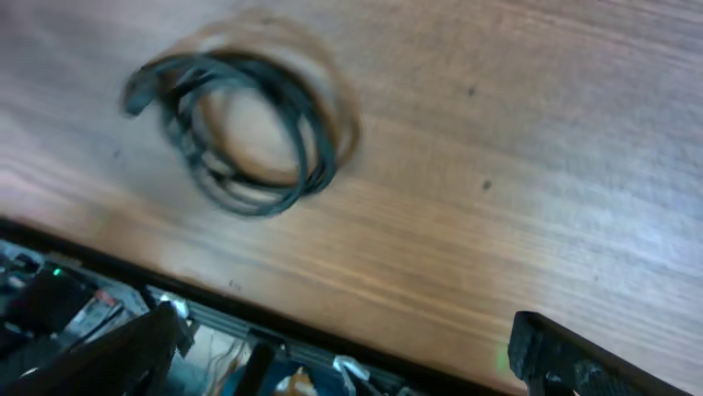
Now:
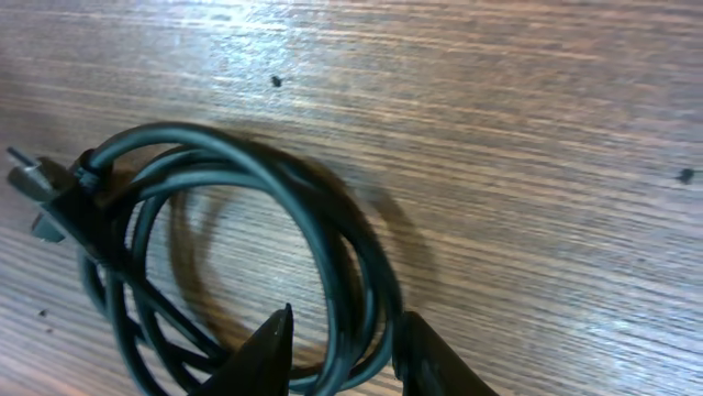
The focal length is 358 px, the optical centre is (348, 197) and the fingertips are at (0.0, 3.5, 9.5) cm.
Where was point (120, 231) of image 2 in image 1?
[180, 108]
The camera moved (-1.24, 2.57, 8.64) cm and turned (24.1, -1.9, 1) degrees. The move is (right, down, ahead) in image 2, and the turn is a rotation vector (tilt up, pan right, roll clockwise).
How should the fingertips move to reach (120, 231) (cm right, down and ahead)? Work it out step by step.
Same point in image 1: (180, 108)
Lens distortion: small
Corrected for the turn = (180, 108) rotated by (-24.1, 1.9, -1) degrees = (196, 264)
Disparity in x = 196 - 120 = 76 px
Pixels from centre = 196 - 348 = -152 px
Depth = (focal length · move right - pixels from centre · move ahead) / disparity = (358 · (-1.24) - (-152) · 8.64) / 76 = (-443.92 - (-1313.28)) / 76 = 869.36 / 76 = 11.4 cm
Right of the camera = (x - centre x) · depth / focal length = (120 - 348) · 11.4 / 358 = -7.3 cm
Down from the camera = (y - centre y) · depth / focal length = (231 - 197) · 11.4 / 358 = 1.1 cm
Offset = (right, down, depth) - fingertips = (-7.3, 1.1, 11.4) - (0.0, 3.5, 9.5) = (-7.3, -2.4, 1.9) cm
Between the fingers? no
